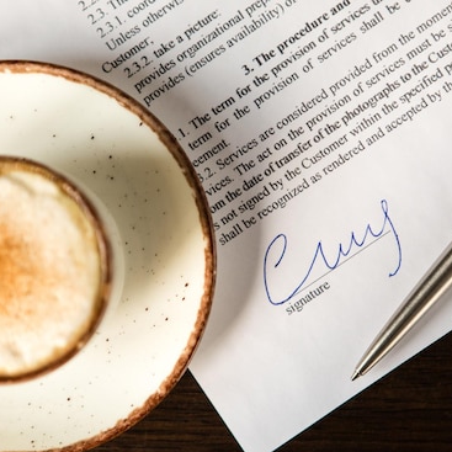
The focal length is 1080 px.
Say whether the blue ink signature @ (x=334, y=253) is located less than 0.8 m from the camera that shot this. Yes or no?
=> yes
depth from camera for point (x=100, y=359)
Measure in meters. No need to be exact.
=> 0.32 m
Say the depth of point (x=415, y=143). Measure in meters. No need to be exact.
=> 0.34 m
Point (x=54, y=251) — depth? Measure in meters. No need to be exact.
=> 0.30 m
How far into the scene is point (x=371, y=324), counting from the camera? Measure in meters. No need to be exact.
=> 0.34 m
